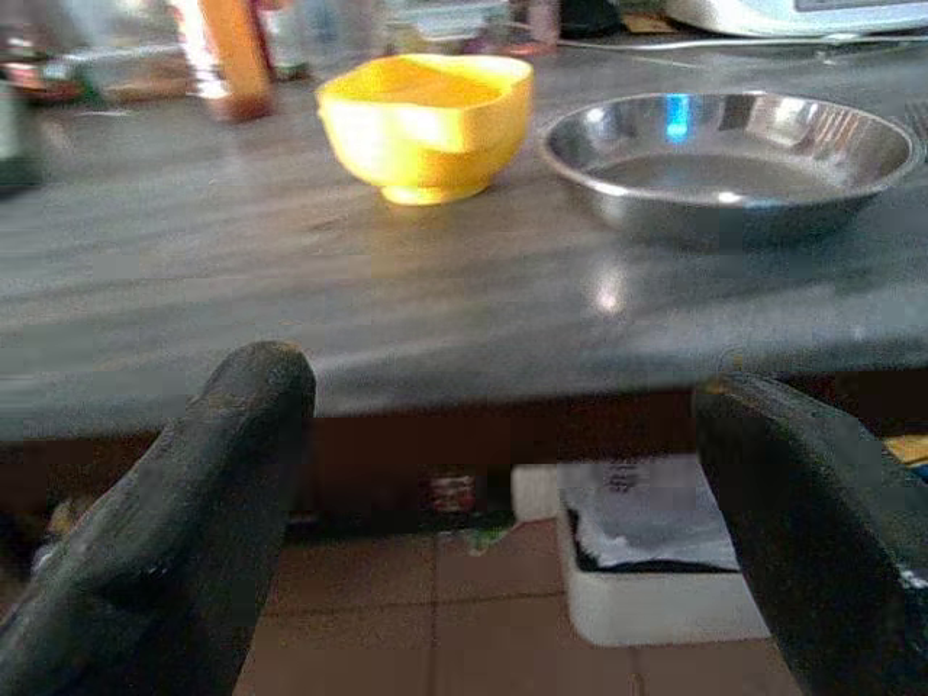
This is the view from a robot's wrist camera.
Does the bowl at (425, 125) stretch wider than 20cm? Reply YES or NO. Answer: NO.
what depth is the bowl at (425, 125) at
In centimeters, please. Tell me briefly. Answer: Looks like 24.8cm.
